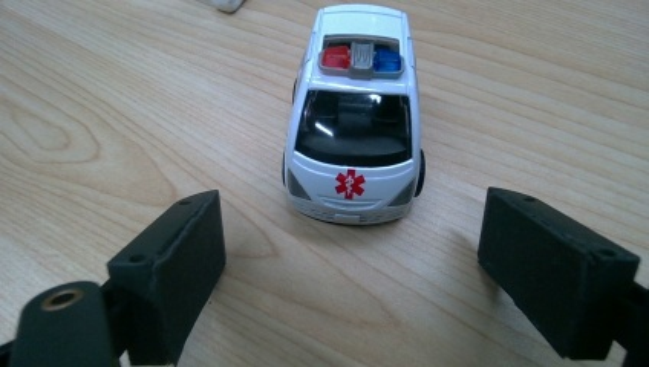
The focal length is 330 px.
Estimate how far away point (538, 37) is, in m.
0.15
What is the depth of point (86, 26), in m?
0.16
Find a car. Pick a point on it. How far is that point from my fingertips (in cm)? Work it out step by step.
Where the fingertips would meet: at (350, 202), depth ≈ 11.2 cm
Car: at (354, 162), depth ≈ 9.2 cm
Forward = object depth − fingertip depth = 9.2 − 11.2 = -2.0 cm
Right of the fingertips ≈ 0.0 cm
Down from the fingertips ≈ -1.2 cm
Total distance = √(forward² + right² + down²) = √((-2.0)² + 0.0² + (-1.2)²) = 2.3 cm
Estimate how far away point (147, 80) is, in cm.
14.1
